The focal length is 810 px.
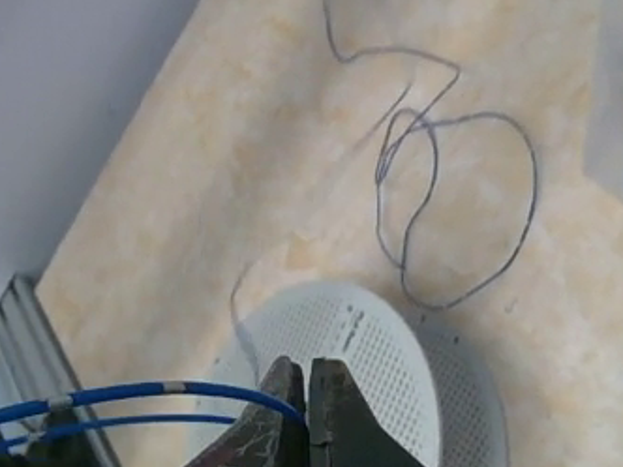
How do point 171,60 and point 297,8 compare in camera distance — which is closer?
point 297,8

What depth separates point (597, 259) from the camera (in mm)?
438

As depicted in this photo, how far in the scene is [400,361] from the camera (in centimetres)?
42.6

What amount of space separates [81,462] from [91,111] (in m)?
0.373

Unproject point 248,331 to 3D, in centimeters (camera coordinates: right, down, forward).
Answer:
(-4.0, 6.2, 51.6)

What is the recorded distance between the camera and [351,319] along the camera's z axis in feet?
1.508

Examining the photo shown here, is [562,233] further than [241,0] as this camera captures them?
No

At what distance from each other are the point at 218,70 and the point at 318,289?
34.2 cm

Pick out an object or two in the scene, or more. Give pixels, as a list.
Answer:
- cable (102, 398)

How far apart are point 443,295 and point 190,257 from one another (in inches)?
10.76

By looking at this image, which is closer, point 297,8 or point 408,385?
point 408,385

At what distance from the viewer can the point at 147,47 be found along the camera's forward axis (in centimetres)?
87.5

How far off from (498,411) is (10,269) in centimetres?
64.7

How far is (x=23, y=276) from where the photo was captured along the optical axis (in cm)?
92.4

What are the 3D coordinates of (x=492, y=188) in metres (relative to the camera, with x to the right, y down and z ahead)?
(0.112, -0.028, 0.501)

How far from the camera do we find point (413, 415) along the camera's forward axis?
0.409 meters

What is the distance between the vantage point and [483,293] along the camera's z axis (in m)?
0.483

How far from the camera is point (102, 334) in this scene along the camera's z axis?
2.506 ft
